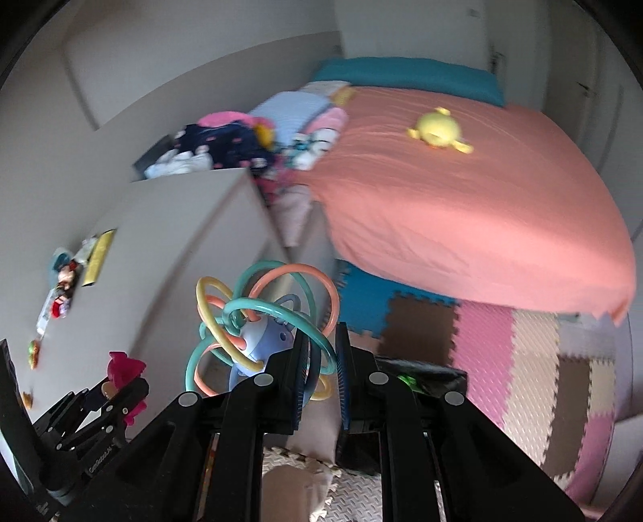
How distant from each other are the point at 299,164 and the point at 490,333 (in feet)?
3.27

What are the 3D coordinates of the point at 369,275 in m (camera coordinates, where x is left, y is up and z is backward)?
(-0.219, -0.021, -1.099)

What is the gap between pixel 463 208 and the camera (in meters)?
0.65

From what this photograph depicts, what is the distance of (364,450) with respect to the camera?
545mm

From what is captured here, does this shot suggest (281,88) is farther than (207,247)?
Yes

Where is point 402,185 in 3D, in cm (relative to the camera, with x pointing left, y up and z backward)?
(-25.8, 27.1, -71.8)

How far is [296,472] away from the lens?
1.343 feet

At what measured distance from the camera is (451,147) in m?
0.81

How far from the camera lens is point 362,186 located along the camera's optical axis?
2.441 feet

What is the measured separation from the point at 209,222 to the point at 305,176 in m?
0.53

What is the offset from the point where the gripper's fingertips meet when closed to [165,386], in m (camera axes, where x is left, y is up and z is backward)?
(0.239, -0.141, -0.165)

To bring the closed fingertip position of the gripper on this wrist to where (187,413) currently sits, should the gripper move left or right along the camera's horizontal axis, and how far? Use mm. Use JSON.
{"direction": "left", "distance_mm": 42}

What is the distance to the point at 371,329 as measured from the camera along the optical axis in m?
0.96

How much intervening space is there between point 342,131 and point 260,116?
0.36 meters

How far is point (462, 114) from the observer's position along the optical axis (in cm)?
98.7

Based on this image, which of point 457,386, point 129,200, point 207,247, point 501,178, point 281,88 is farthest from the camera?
point 281,88

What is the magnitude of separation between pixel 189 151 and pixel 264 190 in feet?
0.91

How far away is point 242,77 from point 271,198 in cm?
72.7

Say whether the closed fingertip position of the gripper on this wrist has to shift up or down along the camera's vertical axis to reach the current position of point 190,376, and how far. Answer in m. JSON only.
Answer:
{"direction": "down", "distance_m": 0.030}

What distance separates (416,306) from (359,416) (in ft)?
3.23

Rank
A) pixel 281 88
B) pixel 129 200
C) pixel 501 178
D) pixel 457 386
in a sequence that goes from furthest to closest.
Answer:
pixel 281 88
pixel 501 178
pixel 457 386
pixel 129 200

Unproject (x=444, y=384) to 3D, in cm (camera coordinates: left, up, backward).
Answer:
(-36.2, -33.3, -60.1)

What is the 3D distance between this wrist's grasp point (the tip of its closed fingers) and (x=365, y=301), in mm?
928

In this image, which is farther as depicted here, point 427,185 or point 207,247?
point 427,185

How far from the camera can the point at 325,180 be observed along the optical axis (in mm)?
777

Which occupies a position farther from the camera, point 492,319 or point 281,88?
point 281,88

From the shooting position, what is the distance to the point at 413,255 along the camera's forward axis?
2.650 ft
